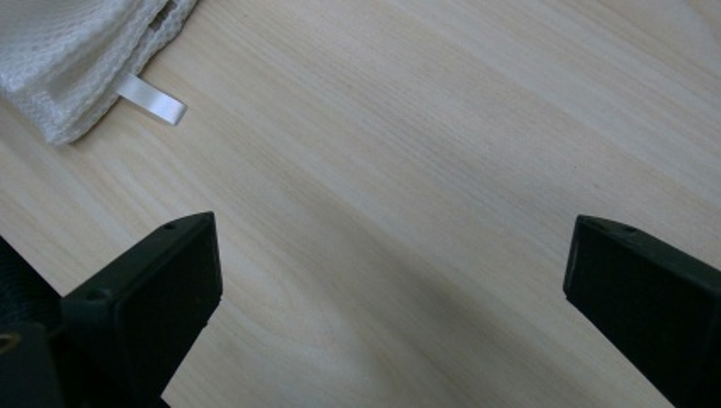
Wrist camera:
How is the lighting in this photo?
The lighting is soft and rather dim, with a faint shadow across the lower middle of the surface.
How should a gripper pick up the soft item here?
Pinch a fold of the fabric gently between the jaws and lift slowly so that it doesn't snag or slip.
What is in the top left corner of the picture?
It is a folded piece of white, mesh-like textured fabric.
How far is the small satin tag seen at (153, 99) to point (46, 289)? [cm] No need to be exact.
about 10 cm
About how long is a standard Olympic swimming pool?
An Olympic swimming pool is 50 metres long.
